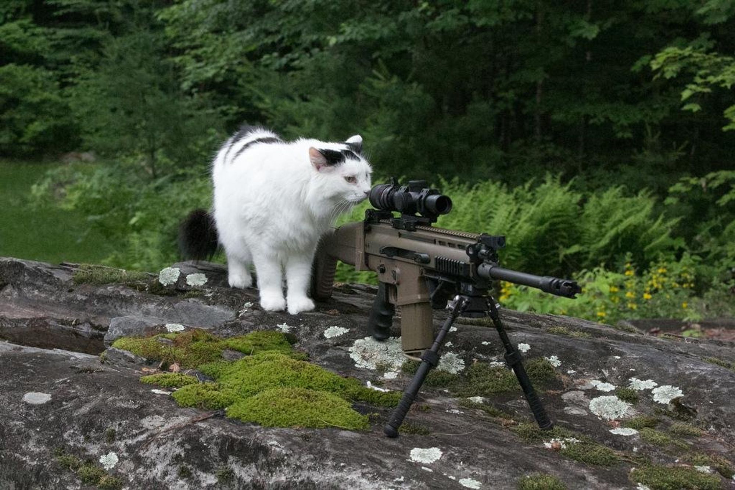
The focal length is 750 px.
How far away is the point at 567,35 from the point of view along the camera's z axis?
39.4 feet

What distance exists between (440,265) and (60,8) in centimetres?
2000

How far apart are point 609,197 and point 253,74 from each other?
684 centimetres

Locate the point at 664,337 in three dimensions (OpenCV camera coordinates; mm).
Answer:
(2096, 648, 5305)

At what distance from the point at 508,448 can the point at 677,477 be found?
0.67 meters

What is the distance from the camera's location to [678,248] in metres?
10.2

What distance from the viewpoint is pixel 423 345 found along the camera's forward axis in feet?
12.9

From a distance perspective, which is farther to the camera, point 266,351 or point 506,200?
point 506,200

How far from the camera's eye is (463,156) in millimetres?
11617

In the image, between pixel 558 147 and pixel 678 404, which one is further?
pixel 558 147

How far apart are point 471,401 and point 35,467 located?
2014mm

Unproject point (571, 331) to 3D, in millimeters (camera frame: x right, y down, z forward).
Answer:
(1315, 560, 4852)

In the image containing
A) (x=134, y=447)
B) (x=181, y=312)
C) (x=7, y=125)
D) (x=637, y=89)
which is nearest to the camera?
(x=134, y=447)

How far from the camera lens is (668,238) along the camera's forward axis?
9.34 metres

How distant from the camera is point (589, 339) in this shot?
4391 mm

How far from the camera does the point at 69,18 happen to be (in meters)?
20.6

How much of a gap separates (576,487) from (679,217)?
785cm

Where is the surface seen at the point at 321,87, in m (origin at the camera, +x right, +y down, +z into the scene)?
(-0.73, -2.48, 11.85)

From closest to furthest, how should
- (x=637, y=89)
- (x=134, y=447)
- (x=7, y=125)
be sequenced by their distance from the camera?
(x=134, y=447) → (x=637, y=89) → (x=7, y=125)

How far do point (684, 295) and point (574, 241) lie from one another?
1.73 meters

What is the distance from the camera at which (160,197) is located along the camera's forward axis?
11.0m

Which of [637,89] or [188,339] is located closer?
[188,339]

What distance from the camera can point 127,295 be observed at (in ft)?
16.9
